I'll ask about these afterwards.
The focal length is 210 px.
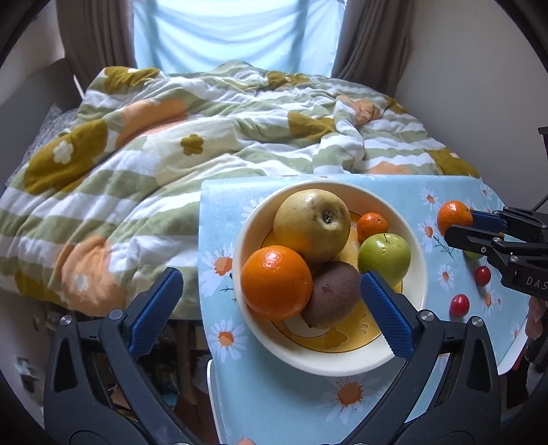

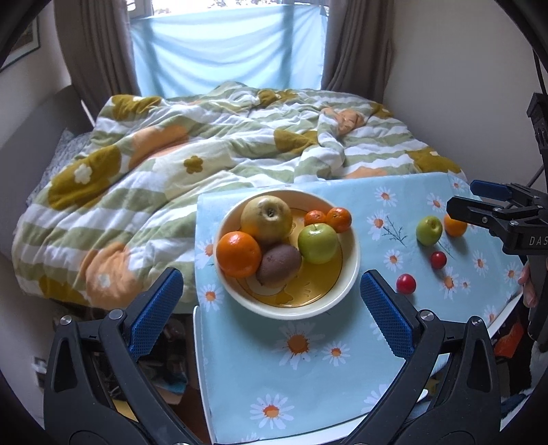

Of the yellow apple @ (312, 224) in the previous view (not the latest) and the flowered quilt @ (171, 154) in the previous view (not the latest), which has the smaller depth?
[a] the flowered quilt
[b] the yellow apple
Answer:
b
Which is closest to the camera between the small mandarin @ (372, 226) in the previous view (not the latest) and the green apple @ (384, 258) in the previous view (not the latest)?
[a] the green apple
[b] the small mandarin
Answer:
a
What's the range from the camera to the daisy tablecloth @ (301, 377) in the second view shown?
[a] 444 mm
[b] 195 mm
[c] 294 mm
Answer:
b
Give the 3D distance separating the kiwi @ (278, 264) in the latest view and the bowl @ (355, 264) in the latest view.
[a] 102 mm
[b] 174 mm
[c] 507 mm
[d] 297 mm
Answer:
a
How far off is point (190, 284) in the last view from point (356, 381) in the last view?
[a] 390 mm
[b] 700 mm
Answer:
a
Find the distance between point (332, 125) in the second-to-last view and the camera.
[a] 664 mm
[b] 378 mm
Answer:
a
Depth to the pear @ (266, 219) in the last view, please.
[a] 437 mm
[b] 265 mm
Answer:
b
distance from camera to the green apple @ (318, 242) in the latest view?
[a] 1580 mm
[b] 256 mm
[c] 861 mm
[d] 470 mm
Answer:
b
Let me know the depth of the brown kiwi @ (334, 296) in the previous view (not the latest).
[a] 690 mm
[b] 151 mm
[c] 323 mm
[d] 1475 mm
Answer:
b
